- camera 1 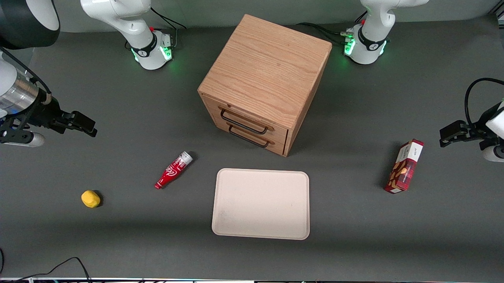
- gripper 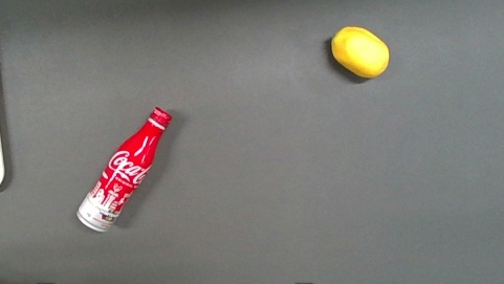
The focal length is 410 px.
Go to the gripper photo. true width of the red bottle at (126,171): 2.1in.
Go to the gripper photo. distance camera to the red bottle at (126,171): 21.5in.
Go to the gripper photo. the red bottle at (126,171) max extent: 7.5in.
